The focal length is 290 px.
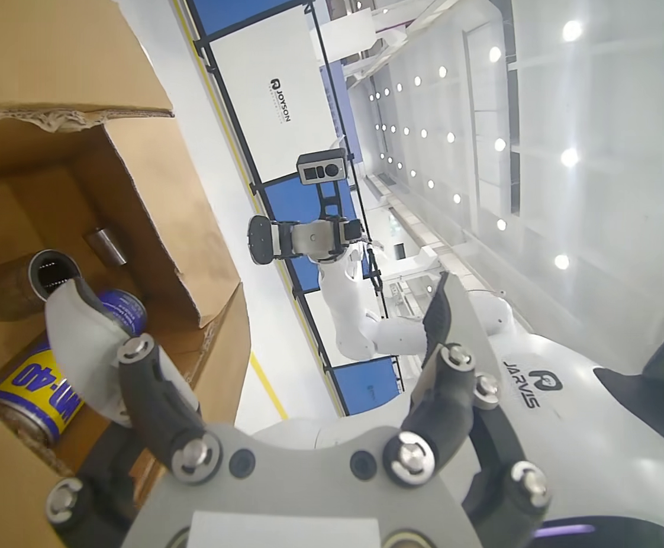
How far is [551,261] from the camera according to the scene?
466.2cm

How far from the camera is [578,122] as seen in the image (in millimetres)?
3527

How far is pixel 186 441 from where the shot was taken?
6.0 cm

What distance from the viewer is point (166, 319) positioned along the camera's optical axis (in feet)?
1.10

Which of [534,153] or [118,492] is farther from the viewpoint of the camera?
[534,153]

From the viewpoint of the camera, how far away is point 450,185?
6.34 m

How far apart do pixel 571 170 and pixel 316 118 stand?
11.664 ft

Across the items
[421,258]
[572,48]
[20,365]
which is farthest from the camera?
[421,258]

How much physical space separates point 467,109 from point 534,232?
245.0 cm

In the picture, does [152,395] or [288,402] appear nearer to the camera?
[152,395]

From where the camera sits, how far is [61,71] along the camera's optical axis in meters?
0.16

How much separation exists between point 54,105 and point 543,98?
17.189ft

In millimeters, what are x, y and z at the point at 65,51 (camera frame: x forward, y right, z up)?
(161, -186, 157)

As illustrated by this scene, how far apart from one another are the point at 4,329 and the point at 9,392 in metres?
0.08

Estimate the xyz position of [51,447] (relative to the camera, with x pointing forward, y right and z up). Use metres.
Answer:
(0.191, -0.220, -0.138)

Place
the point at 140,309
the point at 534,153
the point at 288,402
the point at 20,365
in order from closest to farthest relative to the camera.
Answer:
the point at 20,365
the point at 140,309
the point at 288,402
the point at 534,153

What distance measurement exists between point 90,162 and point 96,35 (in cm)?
15.8

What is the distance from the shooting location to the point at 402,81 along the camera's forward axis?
246.60 inches

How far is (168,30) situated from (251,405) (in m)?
2.96

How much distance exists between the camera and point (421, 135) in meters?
6.54

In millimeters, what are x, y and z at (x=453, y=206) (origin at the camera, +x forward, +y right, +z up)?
(6497, 2711, 1502)

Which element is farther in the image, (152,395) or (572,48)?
(572,48)

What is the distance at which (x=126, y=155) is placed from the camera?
22.7cm
